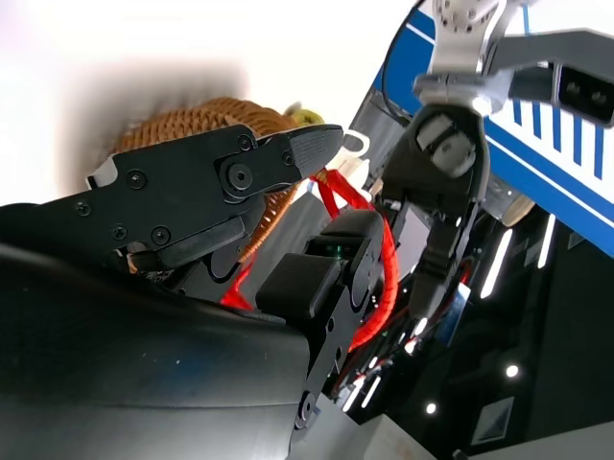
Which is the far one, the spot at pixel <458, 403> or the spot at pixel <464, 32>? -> the spot at pixel <458, 403>
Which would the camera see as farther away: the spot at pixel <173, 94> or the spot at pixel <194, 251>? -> the spot at pixel <173, 94>
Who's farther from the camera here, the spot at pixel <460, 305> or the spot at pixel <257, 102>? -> the spot at pixel <460, 305>
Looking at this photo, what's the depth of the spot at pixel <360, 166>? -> ~18 inches
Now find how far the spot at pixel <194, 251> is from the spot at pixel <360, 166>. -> ~16 inches
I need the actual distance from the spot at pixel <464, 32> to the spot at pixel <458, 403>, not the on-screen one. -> ~141 inches
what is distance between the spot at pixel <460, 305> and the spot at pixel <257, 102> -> ~169 inches
